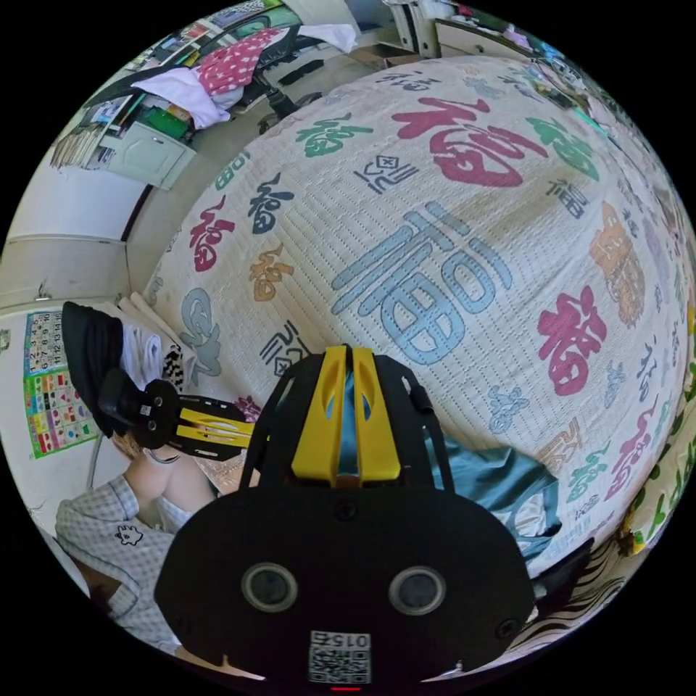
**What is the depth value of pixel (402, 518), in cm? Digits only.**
4.2

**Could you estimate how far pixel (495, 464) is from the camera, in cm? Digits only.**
19.1

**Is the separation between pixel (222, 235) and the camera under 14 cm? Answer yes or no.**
No

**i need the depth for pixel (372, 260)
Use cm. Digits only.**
19.8

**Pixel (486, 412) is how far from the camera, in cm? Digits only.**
19.5

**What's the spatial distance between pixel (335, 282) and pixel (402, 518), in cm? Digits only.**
21.0

